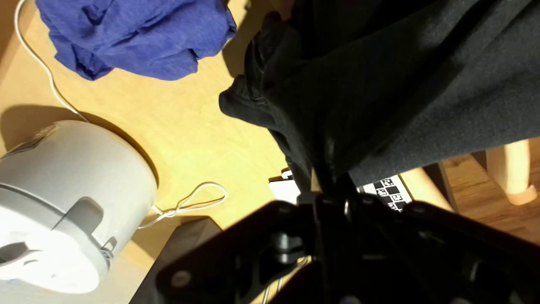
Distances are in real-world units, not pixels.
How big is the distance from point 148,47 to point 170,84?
202 mm

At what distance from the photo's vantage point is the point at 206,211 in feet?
2.413

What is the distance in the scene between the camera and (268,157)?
1.913 ft

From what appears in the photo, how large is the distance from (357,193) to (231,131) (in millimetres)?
442

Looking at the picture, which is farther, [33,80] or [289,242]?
[33,80]

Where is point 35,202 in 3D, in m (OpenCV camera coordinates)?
(-0.350, 0.073, 0.458)

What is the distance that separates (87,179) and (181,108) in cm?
19.6

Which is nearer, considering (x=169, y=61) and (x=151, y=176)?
(x=169, y=61)

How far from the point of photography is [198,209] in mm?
734

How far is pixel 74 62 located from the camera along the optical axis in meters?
0.492

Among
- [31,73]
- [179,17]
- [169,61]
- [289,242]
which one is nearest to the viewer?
[289,242]

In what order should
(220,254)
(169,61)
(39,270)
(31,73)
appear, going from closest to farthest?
(220,254), (169,61), (39,270), (31,73)

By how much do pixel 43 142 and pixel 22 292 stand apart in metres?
0.494

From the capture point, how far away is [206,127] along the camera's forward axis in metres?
0.565

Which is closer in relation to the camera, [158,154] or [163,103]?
[163,103]

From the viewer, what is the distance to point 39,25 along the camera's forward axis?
0.509m

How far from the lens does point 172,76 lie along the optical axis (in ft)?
1.415

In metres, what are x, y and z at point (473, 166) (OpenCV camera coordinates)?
(0.930, 0.067, 1.436)

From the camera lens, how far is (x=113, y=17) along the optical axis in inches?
11.29

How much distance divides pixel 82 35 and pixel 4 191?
0.969 ft

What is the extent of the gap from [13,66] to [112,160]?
0.259 m

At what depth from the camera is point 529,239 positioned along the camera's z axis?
166.5 cm

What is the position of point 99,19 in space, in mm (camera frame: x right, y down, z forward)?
(-170, -131, 305)
